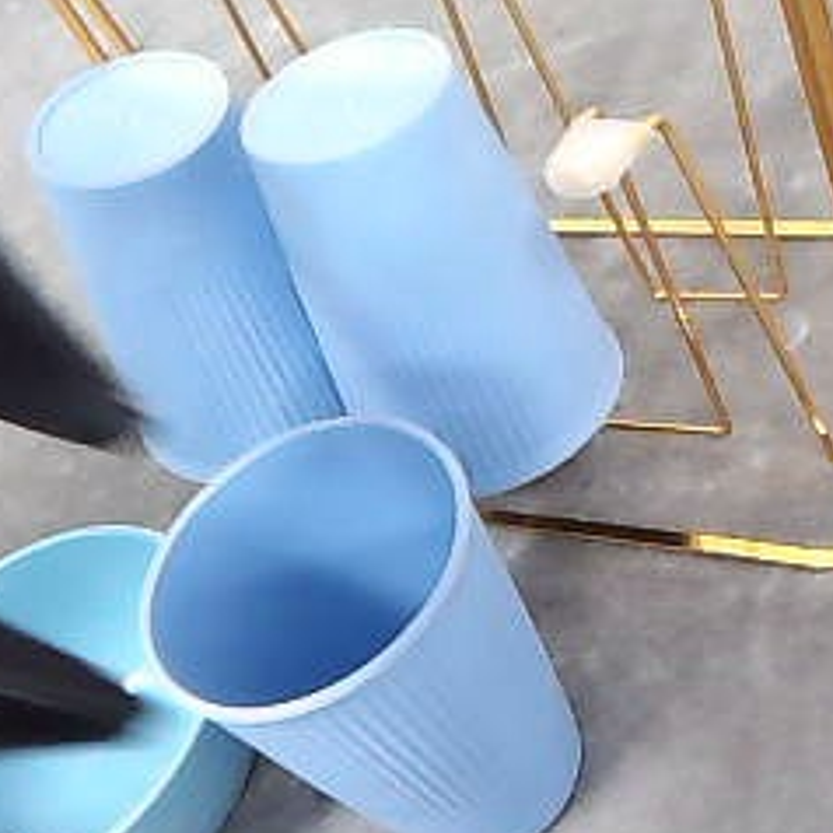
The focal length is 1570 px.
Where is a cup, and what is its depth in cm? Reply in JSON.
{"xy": [337, 614], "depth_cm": 40.4}
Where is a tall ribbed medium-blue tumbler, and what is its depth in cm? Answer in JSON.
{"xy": [138, 148], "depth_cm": 41.1}
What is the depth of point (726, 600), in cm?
44.3
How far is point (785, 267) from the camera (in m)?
0.513
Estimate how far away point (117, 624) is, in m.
0.476
